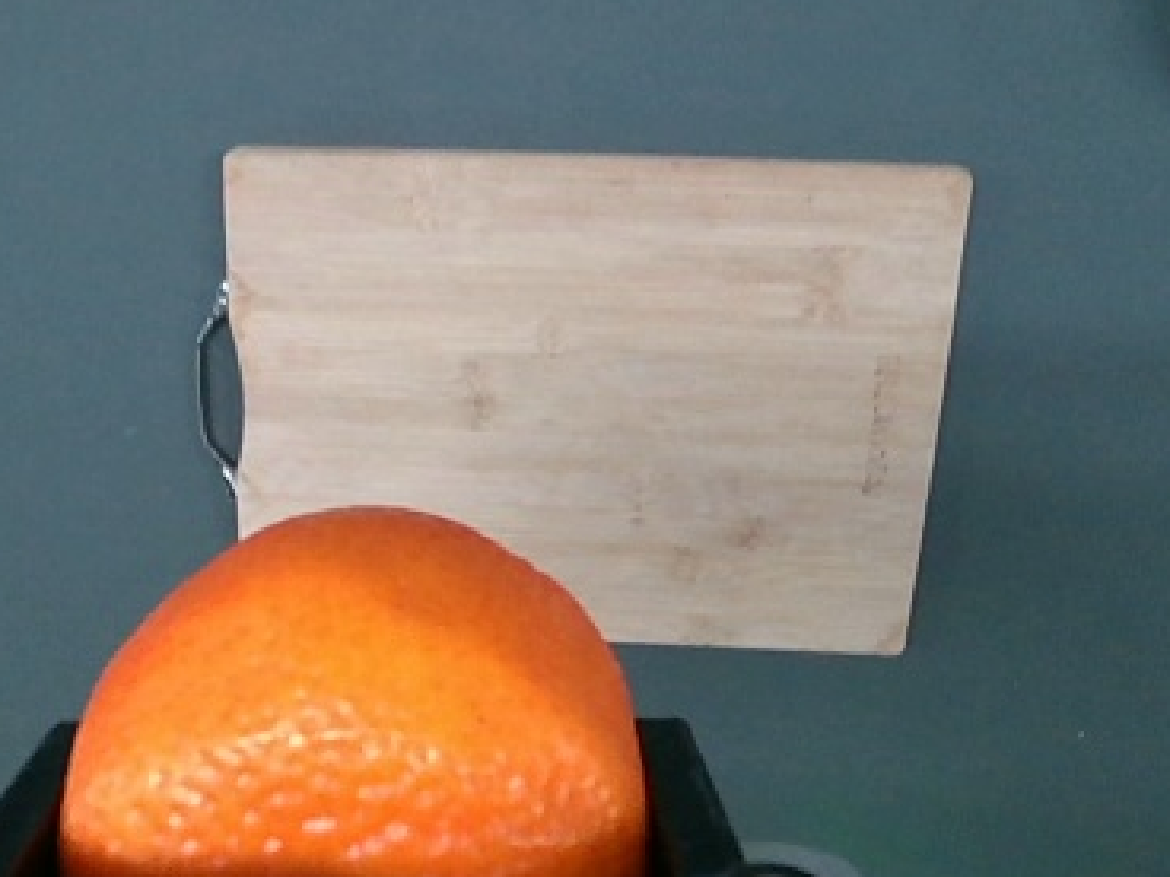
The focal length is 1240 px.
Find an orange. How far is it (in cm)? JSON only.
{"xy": [354, 815], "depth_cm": 12.0}
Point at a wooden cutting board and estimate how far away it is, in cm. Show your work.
Pixel: (656, 370)
Opposite edges: (244, 385), (940, 411)
Size in the image = sqrt((940 - 244)^2 + (411 - 385)^2) = 696 px
Actual size: about 32.4 cm
Distance = focal length * actual size / size in the image = 1240 * 32.4 / 696 = 57.7 cm
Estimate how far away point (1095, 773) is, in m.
0.624
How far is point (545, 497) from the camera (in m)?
0.593
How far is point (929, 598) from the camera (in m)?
0.602
